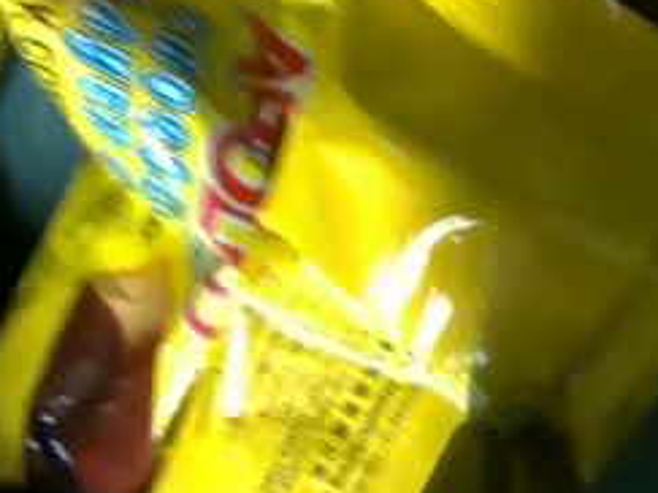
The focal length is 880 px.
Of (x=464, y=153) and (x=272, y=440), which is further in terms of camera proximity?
(x=272, y=440)

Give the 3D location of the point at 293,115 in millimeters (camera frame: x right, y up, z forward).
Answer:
(-3, 14, 92)

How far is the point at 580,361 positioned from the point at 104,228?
0.220 feet

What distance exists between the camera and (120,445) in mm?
129

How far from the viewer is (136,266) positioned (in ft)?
0.403

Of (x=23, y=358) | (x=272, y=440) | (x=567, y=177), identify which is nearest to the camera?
(x=567, y=177)

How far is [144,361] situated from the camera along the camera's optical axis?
12.6 centimetres

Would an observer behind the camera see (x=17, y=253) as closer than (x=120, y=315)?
No

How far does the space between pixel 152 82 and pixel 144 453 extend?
0.057 metres

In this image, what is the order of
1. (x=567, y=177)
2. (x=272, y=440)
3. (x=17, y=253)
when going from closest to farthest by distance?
(x=567, y=177) → (x=272, y=440) → (x=17, y=253)

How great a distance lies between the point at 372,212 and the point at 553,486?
1.25 inches

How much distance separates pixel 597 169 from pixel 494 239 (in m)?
0.013

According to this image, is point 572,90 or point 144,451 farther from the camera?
point 144,451

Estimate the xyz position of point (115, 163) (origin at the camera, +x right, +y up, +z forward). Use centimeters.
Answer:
(-2.3, 0.9, 10.2)

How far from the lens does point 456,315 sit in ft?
0.293

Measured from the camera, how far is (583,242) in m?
0.085

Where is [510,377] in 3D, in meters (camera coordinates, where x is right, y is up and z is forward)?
(0.019, -0.013, 0.090)

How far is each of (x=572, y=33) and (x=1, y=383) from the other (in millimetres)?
93

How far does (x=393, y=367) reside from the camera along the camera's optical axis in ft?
0.321

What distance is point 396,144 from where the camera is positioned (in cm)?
8.8

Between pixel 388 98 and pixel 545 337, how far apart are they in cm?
2.9

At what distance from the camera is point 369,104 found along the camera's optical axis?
0.292 feet

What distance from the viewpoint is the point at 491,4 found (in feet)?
0.282
